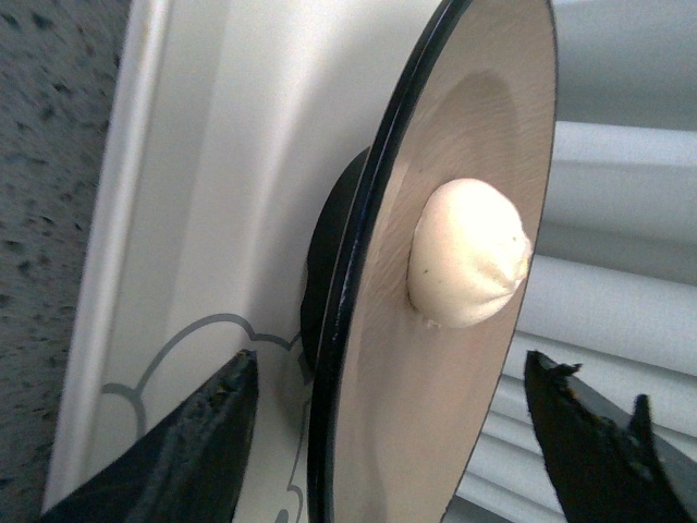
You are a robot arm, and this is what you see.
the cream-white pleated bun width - 4 cm
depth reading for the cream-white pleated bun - 15 cm
